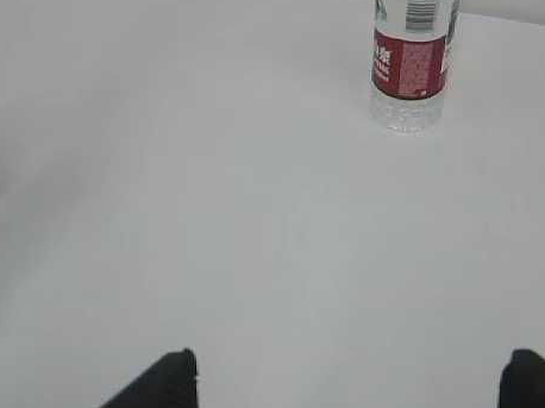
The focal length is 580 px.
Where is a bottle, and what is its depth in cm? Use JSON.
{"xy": [415, 14], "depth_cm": 42.1}
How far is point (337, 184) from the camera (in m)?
0.47
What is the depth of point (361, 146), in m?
0.50
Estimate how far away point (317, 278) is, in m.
0.41
